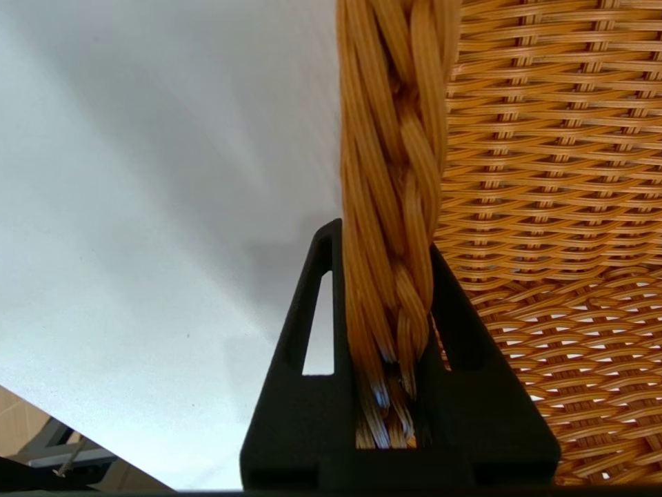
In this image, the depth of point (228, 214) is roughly 157 mm.
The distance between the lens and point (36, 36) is 121 mm.
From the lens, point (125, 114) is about 134 mm away.
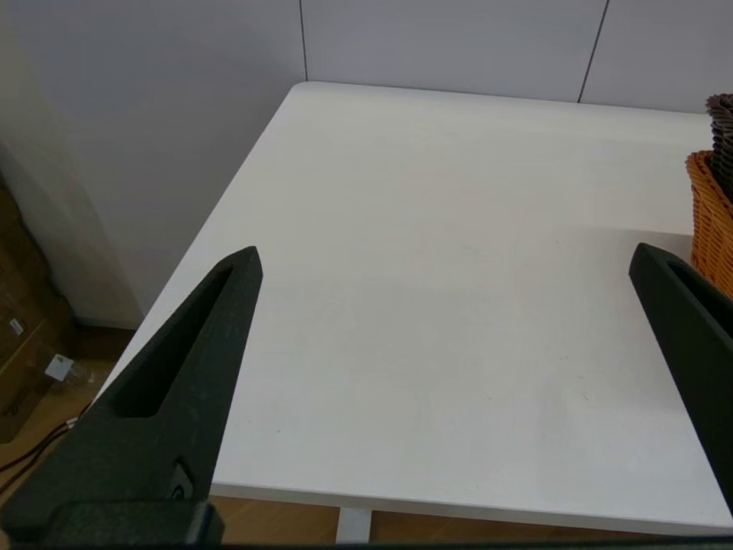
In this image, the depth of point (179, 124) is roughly 786 mm.
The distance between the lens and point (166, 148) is 818 mm.
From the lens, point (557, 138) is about 604 mm away.
